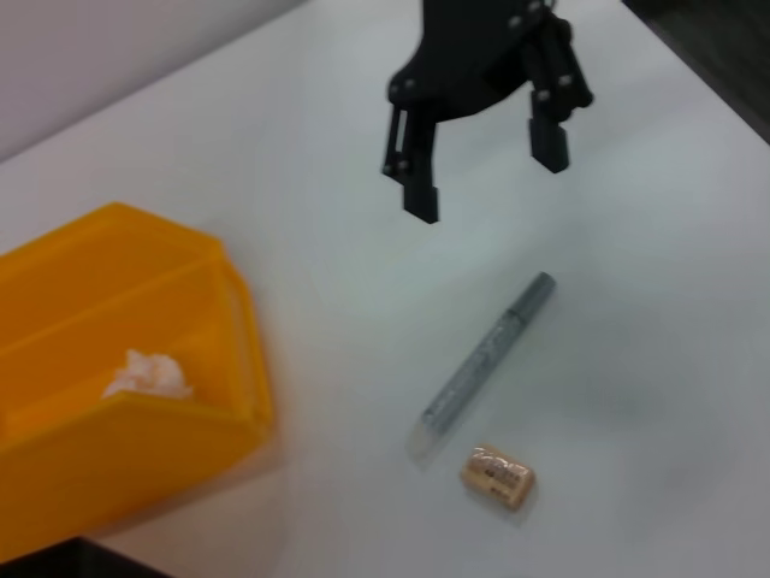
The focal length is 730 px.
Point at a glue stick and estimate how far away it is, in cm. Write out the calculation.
Position in the image: (481, 360)
Endpoints: (410, 452), (551, 278)
Apparent span = sqrt((551 - 410)^2 + (452 - 278)^2) = 224 px
True span ≈ 13.0 cm
Distance from the camera = focal length * true span / apparent span = 730 * 13.0 / 224 = 42.4 cm
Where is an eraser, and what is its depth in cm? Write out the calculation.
Position in the image: (496, 475)
Endpoints: (467, 460), (527, 493)
Apparent span = sqrt((527 - 467)^2 + (493 - 460)^2) = 68 px
True span ≈ 3.5 cm
Distance from the camera = focal length * true span / apparent span = 730 * 3.5 / 68 = 37.6 cm
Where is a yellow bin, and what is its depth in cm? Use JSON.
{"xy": [119, 397], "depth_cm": 34.8}
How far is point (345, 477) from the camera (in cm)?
42.0
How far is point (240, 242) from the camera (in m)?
0.561
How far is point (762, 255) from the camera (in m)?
0.407
